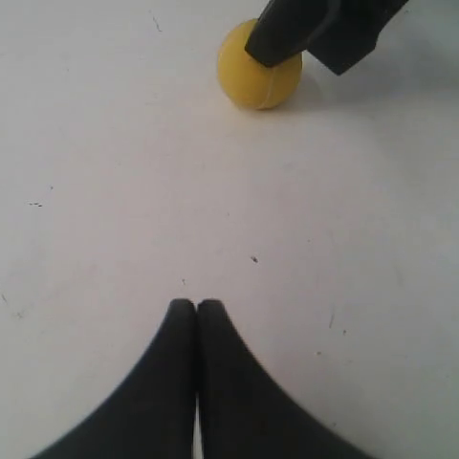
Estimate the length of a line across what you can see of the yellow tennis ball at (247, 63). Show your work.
True span ~ 6.2 cm
Edge pixels: (223, 44), (288, 95)
Span in the image = sqrt((288 - 223)**2 + (95 - 44)**2) = 83 px
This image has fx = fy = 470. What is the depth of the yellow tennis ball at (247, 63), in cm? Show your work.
Depth = focal length * true span / span in the image = 470 * 6.2 / 83 = 35.1 cm
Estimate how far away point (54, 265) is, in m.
0.28
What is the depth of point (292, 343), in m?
0.23
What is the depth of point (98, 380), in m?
0.23
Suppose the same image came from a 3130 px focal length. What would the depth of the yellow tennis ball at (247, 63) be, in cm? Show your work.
Depth = focal length * true span / span in the image = 3130 * 6.2 / 83 = 233.8 cm
